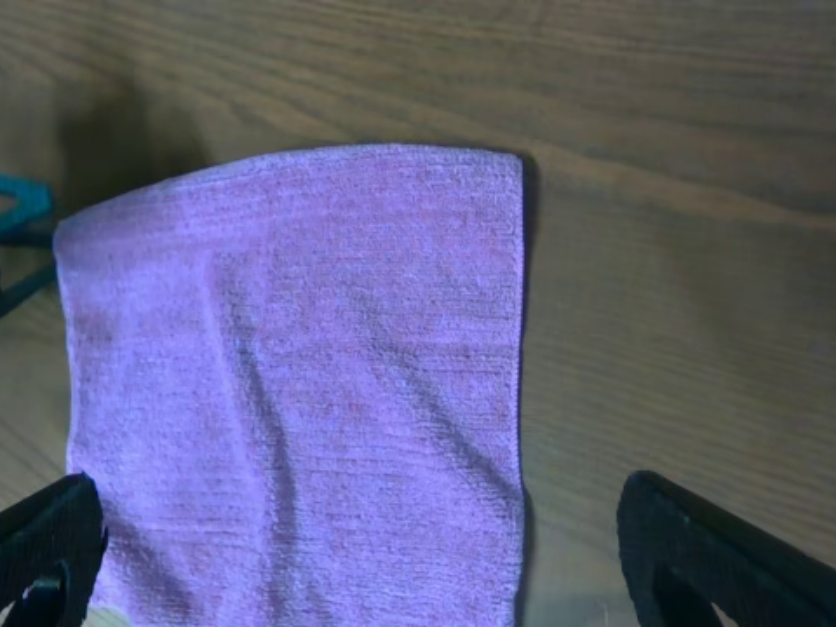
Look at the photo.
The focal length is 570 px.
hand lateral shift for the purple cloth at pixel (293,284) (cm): left 3.7
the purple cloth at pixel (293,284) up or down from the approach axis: down
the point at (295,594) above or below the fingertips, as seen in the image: below
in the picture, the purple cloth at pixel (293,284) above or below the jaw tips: above
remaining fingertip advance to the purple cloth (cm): 24.4
